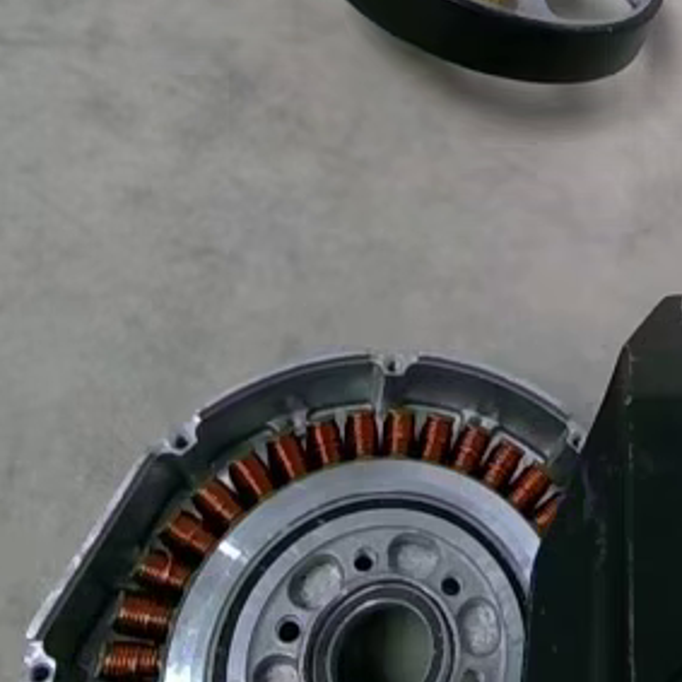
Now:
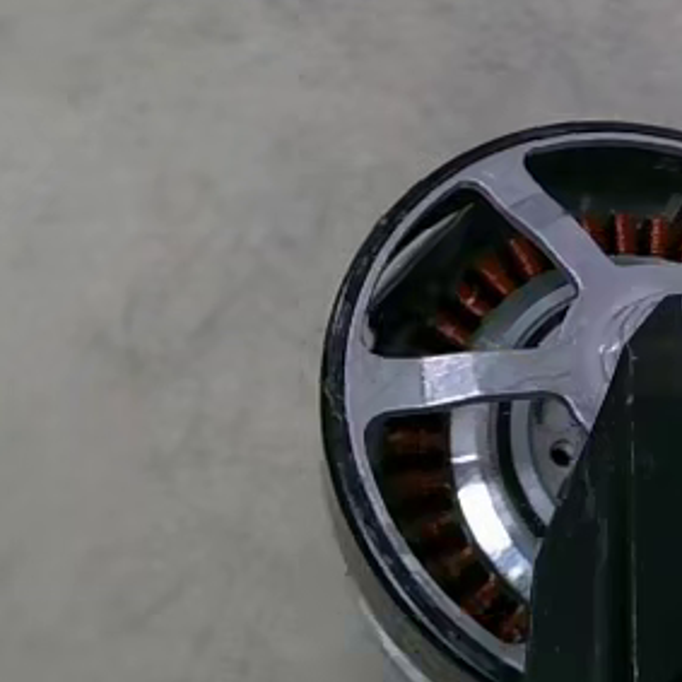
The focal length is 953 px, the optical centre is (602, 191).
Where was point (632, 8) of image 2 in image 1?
[352, 163]
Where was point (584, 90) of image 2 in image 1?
[312, 262]
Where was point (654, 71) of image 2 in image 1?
[382, 224]
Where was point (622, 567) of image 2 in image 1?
on the gripper
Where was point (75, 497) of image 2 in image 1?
out of view
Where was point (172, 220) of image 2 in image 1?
out of view
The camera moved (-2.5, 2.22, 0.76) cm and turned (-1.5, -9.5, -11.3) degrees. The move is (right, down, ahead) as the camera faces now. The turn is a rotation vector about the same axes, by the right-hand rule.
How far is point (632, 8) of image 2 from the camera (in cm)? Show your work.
In image 1: (352, 163)
Lens distortion: small
Without the rotation = (352, 163) rotated by (1.5, 9.5, 11.3) degrees = (526, 107)
Shift in x = 526 - 632 = -106 px
Pixels from centre = 526 - 602 = -76 px
Depth = (focal length * move right - pixels from centre * move ahead) / shift = (953 * (-2.5) - (-76) * 0.76) / (-106) = (-2382.5 - (-57.76)) / (-106) = -2324.74 / (-106) = 21.9 cm
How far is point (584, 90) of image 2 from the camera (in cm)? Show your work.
In image 1: (312, 262)
Lens distortion: small
Without the rotation = (312, 262) rotated by (1.5, 9.5, 11.3) degrees = (472, 194)
Shift in x = 472 - 584 = -112 px
Pixels from centre = 472 - 602 = -130 px
Depth = (focal length * move right - pixels from centre * move ahead) / shift = (953 * (-2.5) - (-130) * 0.76) / (-112) = (-2382.5 - (-98.8)) / (-112) = -2283.7 / (-112) = 20.4 cm
